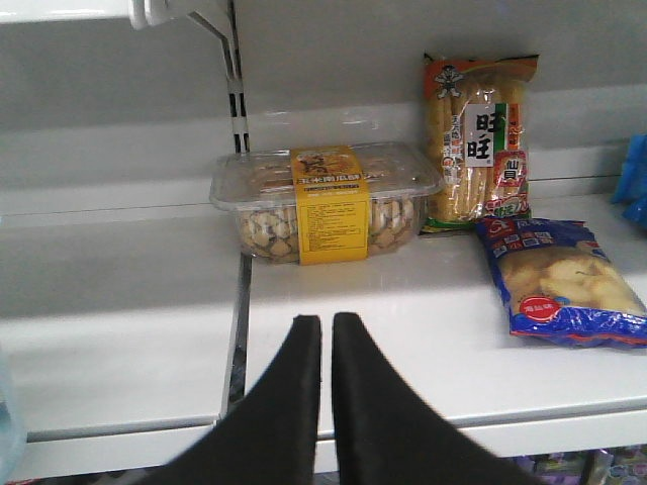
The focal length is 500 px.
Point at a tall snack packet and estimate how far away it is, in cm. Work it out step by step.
Pixel: (475, 96)
Edges: (479, 218), (481, 60)
Size in pixels = sqrt((481 - 479)^2 + (218 - 60)^2) = 158 px
Actual size ≈ 18.0 cm
Distance from the camera = focal length * actual size / size in pixels = 500 * 18.0 / 158 = 57.0 cm
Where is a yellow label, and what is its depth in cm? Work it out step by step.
Pixel: (334, 199)
Edges: (296, 207), (369, 200)
Size in pixels = sqrt((369 - 296)^2 + (207 - 200)^2) = 73 px
Actual size ≈ 7.2 cm
Distance from the camera = focal length * actual size / size in pixels = 500 * 7.2 / 73 = 49.3 cm
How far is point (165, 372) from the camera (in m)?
0.411
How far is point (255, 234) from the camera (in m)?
0.523
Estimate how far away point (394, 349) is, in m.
0.417
